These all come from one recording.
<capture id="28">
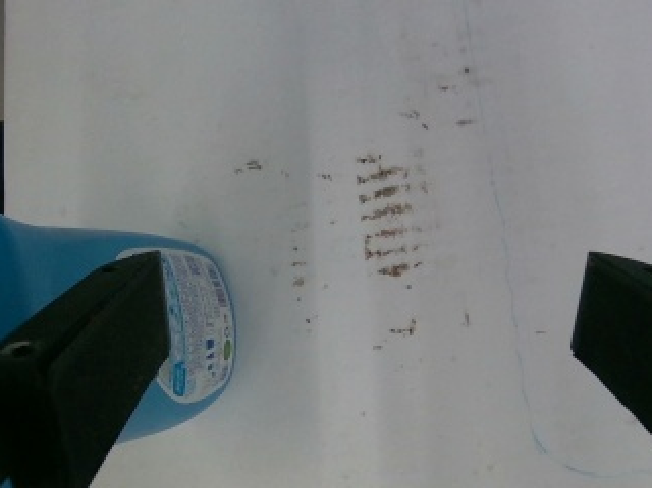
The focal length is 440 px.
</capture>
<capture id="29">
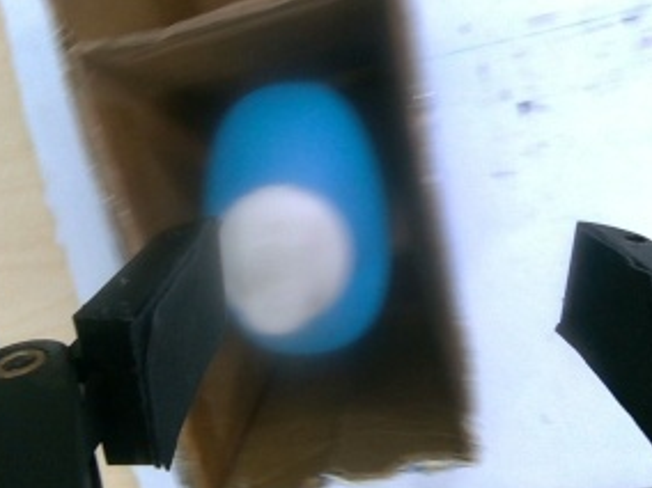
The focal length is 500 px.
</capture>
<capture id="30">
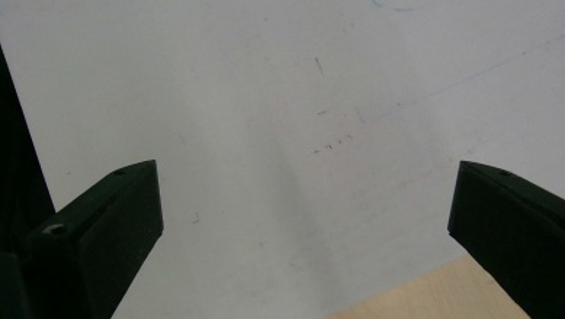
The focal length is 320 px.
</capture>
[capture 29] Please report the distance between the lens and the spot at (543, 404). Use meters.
0.312 meters.
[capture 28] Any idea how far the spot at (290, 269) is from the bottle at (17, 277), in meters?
0.146 meters.
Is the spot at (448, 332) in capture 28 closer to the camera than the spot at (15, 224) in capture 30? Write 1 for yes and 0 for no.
1
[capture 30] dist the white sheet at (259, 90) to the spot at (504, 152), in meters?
0.200 meters.
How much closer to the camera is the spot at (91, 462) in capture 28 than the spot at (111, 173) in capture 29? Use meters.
0.084 meters.
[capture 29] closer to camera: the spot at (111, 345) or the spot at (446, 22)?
The spot at (111, 345).
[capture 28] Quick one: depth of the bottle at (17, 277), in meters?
0.126 meters.
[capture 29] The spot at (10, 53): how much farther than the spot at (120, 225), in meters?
0.172 meters.
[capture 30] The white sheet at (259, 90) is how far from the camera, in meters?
0.254 meters.
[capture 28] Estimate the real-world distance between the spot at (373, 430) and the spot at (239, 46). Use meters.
0.240 meters.
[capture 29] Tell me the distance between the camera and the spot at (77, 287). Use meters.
0.339 meters.
